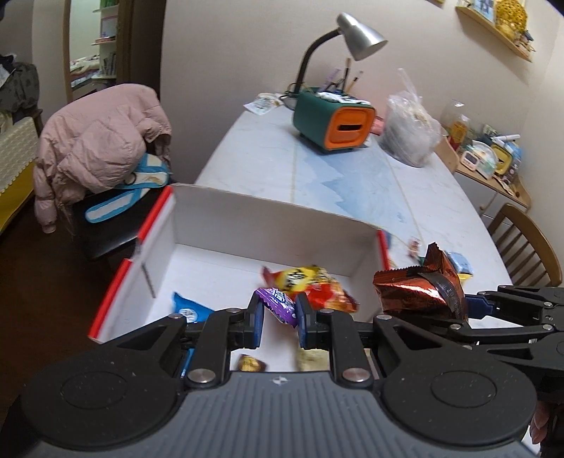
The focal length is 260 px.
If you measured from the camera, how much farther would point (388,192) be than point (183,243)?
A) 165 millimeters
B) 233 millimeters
B

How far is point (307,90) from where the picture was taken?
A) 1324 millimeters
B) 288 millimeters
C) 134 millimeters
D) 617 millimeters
D

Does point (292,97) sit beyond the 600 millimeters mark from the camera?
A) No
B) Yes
B

